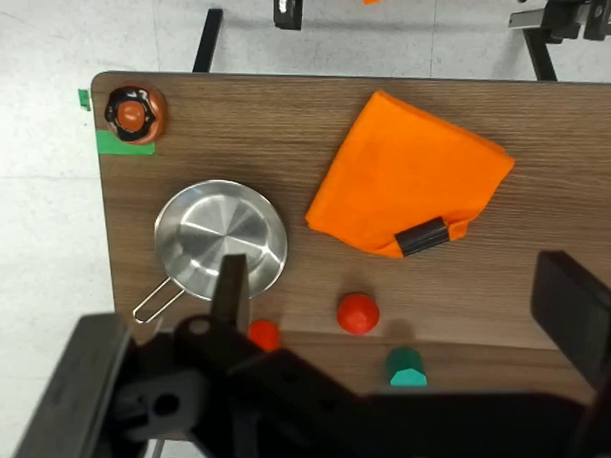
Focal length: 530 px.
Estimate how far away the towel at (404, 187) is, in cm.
55.1
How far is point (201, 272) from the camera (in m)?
0.59
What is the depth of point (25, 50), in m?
1.21
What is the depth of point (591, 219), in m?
0.55
